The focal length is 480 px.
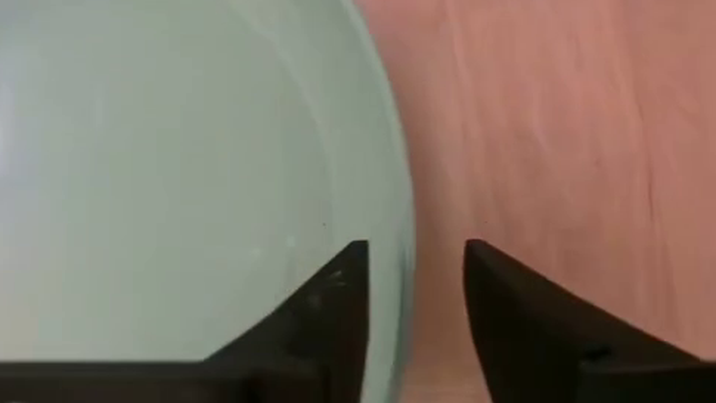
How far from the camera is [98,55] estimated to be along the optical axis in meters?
0.165

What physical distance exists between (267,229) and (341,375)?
0.262ft

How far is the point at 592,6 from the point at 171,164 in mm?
136

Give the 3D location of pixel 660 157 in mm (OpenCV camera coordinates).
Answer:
(80, -12, 123)

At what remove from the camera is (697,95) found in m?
0.122

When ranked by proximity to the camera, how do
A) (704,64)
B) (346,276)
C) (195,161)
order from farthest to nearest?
(195,161) > (704,64) > (346,276)

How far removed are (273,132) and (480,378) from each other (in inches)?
3.70

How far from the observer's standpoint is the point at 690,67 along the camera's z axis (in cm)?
12.3

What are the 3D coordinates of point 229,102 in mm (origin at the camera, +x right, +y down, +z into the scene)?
(-41, -32, 154)

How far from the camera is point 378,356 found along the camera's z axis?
0.127m

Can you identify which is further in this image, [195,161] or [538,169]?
[195,161]

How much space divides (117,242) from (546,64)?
14.5 cm

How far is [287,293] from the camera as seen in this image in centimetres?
14.2

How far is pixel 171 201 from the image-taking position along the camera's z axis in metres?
0.156

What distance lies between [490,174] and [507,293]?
0.060m

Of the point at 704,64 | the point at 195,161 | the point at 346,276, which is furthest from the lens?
the point at 195,161

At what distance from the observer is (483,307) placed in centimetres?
9.1

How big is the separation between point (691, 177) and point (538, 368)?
8.6 cm

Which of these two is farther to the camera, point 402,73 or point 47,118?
point 47,118

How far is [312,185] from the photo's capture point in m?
0.145

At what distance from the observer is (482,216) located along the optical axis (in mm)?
133

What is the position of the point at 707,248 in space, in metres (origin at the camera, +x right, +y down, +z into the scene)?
(0.090, 0.012, 0.119)

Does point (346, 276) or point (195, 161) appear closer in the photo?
point (346, 276)
